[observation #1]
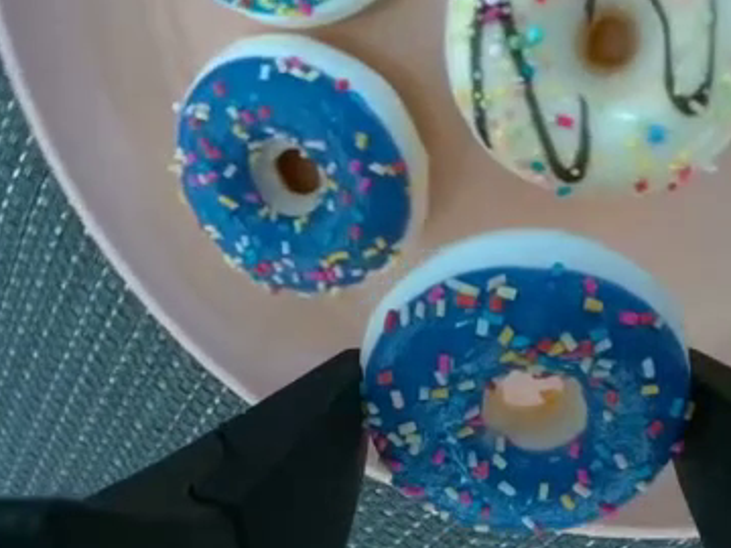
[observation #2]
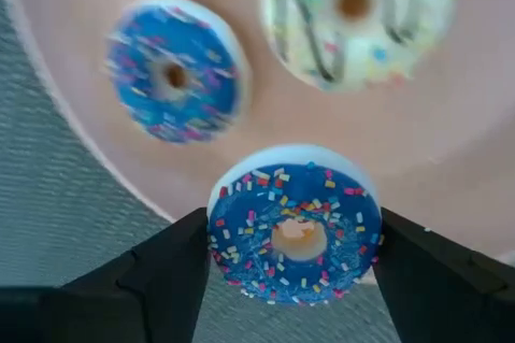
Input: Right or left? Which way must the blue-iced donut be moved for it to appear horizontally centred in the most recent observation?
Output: right
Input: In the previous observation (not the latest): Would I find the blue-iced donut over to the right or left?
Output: right
